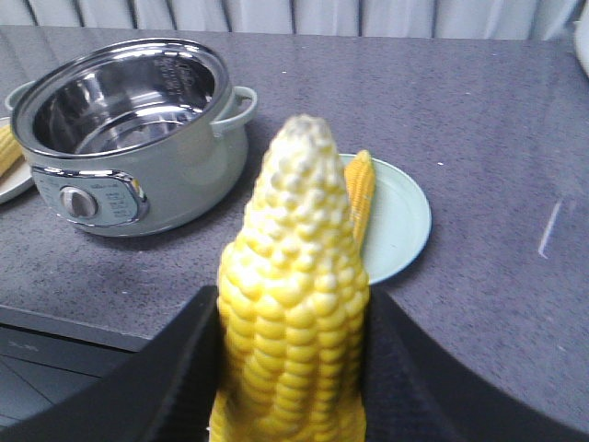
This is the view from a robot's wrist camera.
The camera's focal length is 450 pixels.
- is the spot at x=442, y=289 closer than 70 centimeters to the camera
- Yep
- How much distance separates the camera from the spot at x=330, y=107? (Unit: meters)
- I'd estimate 0.678 meters.
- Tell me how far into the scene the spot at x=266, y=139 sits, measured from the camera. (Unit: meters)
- 0.636 meters, roughly.
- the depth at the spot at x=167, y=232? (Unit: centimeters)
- Looks like 53.0 centimeters.
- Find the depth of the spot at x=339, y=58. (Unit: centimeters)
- That's 77.8 centimeters.
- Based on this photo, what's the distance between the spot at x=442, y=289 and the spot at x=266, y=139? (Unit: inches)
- Approximately 12.5 inches.
